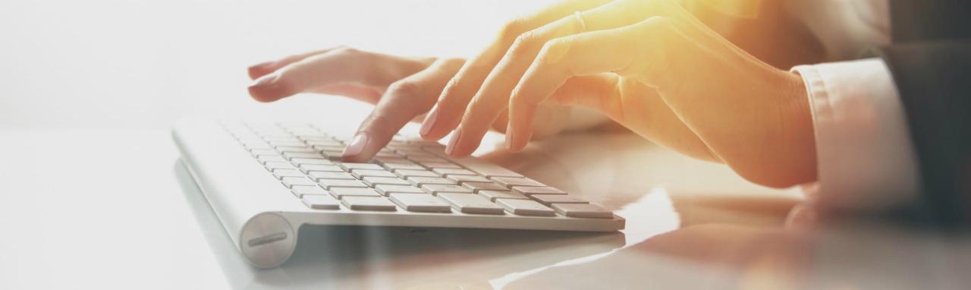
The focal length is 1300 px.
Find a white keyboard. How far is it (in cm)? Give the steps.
Location: (360, 188)
Opposite edges: (190, 168), (620, 219)
Apparent size = √((620 − 190)² + (219 − 168)²) = 433 px
True size ≈ 15.5 cm
Depth = focal length × true size ÷ apparent size = 1300 × 15.5 ÷ 433 = 46.5 cm
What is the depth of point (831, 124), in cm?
50.7
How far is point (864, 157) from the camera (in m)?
0.51
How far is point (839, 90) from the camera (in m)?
0.51
